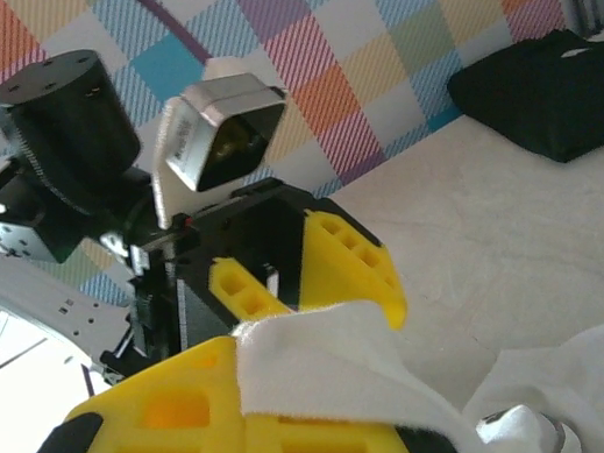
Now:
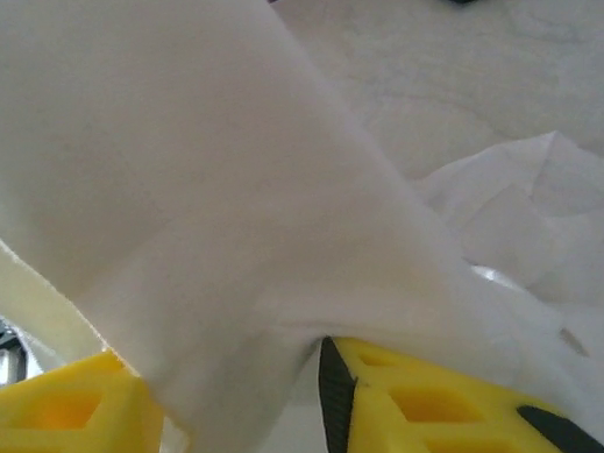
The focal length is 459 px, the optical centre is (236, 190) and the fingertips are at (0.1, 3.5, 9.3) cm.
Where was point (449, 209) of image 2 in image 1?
[591, 385]
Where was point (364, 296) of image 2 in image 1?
out of view
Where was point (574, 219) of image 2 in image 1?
out of view
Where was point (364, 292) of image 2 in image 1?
out of view
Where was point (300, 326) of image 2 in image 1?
out of view
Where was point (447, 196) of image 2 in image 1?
[587, 368]
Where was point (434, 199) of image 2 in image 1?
[573, 374]
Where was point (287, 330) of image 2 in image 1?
out of view
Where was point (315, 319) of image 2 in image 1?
out of view
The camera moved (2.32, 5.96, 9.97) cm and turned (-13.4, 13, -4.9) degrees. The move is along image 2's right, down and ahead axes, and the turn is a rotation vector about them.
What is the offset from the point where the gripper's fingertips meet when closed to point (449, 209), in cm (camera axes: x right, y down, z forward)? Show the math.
Same point in image 1: (591, 385)
Lens distortion: small
Without the rotation = (591, 385) rotated by (13.4, -13, 4.9) degrees = (421, 272)
Shift in y = 272 - 209 = 63 px
Pixels from centre = 272 - 190 = 82 px
Depth = (focal length × move down - pixels from centre × move ahead) / shift = (459 × 5.96 - 82 × 9.97) / 63 = (2735.64 - 817.54) / 63 = 1918.1 / 63 = 30.4 cm
Right of the camera ≈ 14.3 cm
Down from the camera ≈ 1.2 cm
From the fingertips = (right, down, depth) - fingertips = (14.3, 1.2, 30.4) - (0.1, 3.5, 9.3) = (14.2, -2.3, 21.1) cm
Would the fingertips close on that exact spot? no
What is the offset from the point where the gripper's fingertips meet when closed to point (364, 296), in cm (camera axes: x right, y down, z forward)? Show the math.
Same point in image 1: out of view, so can't triangulate
Estimated depth ≈ 9.0 cm
Right of the camera = (x - centre x) × depth / focal length = (364 - 236) × 9.0 / 459 = 2.5 cm
Down from the camera = (y - centre y) × depth / focal length = (296 - 190) × 9.0 / 459 = 2.1 cm
From the fingertips = (right, down, depth) - fingertips = (2.5, 2.1, 9.0) - (0.1, 3.5, 9.3) = (2.4, -1.4, -0.3) cm
Would the fingertips close on that exact spot? maybe
